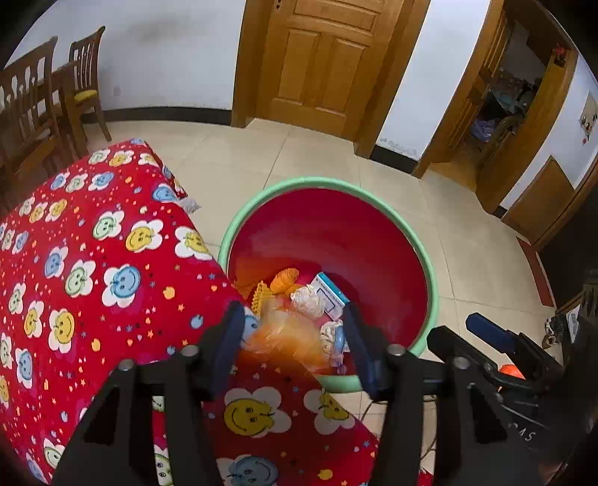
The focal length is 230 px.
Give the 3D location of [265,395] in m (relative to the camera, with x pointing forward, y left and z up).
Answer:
(0.117, 0.019, -0.089)

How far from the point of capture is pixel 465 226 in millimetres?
1271

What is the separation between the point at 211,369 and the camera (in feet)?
0.22

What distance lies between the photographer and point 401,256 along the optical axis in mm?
284

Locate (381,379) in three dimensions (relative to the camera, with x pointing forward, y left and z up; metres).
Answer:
(0.066, -0.029, -0.046)

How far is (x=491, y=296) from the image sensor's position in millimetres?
948

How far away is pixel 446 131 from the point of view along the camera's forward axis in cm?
114.5

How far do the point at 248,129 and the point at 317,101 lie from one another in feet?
1.71

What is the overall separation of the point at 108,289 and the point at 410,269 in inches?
12.56

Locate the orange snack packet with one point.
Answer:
(284, 335)

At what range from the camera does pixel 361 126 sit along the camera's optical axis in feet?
4.65

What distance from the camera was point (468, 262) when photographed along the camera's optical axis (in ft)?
3.50

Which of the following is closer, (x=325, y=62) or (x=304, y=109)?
(x=325, y=62)

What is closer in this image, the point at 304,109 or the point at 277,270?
the point at 277,270

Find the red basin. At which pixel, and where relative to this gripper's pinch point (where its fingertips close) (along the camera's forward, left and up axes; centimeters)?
(426,262), offset (11.1, -15.4, 1.7)

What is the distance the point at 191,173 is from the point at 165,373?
46.82 inches

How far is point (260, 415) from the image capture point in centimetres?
10.9

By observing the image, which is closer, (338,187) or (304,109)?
(338,187)

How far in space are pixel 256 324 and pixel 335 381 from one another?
0.08 m

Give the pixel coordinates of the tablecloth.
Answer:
(93, 262)
